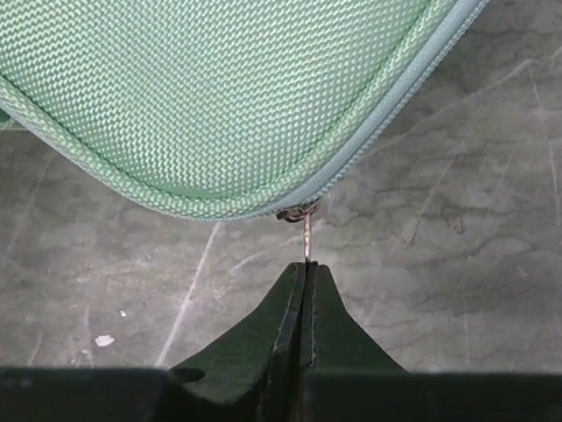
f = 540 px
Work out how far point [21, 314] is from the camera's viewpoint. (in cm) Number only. 24.4
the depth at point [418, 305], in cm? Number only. 22.4
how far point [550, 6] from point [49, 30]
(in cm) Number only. 18.2
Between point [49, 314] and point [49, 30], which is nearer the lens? point [49, 30]
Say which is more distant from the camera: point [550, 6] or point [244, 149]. point [550, 6]
